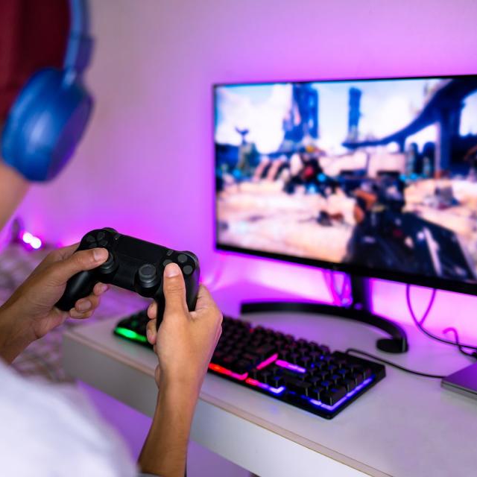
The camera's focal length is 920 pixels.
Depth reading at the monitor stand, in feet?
4.5 ft

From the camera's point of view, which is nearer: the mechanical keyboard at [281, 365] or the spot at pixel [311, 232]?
The mechanical keyboard at [281, 365]

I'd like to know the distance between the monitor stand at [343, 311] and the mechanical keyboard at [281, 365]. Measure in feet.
0.8 ft

